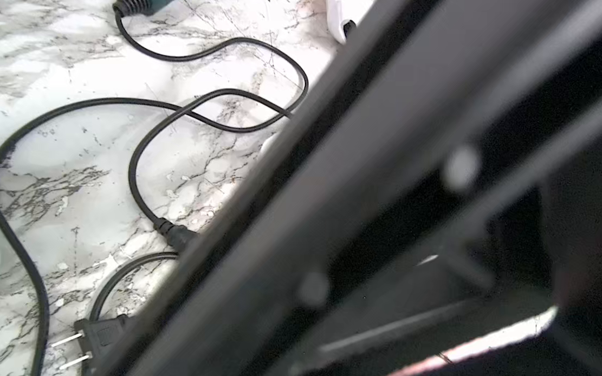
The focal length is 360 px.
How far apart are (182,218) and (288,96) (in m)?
0.181

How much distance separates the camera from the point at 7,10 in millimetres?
350

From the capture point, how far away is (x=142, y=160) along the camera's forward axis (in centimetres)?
31.5

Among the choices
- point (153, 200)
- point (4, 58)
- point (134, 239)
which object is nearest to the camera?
point (134, 239)

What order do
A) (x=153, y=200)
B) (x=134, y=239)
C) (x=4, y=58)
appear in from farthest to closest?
(x=4, y=58) → (x=153, y=200) → (x=134, y=239)

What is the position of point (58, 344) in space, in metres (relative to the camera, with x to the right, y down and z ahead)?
(-0.142, 0.089, 0.230)

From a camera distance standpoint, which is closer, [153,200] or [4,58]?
[153,200]

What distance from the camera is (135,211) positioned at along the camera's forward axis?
29.0 centimetres

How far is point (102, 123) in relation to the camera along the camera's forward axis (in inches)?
12.67

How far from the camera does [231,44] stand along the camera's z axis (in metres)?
0.424

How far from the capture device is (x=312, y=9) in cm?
51.9

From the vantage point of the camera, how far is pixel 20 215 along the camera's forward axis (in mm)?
265

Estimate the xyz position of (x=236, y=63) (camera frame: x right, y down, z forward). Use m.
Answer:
(-0.062, -0.118, 0.413)

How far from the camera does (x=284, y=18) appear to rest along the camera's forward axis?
0.486 metres

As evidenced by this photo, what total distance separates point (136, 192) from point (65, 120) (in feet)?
0.253

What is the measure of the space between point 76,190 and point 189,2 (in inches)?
9.49

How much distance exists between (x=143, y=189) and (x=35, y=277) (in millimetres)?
89

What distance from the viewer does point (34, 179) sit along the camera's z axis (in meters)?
0.281

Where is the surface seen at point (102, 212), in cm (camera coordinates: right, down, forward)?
(-13.8, 1.9, 28.2)

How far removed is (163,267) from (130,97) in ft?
0.468

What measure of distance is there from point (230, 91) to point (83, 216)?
0.561ft

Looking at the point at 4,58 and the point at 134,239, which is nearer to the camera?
the point at 134,239
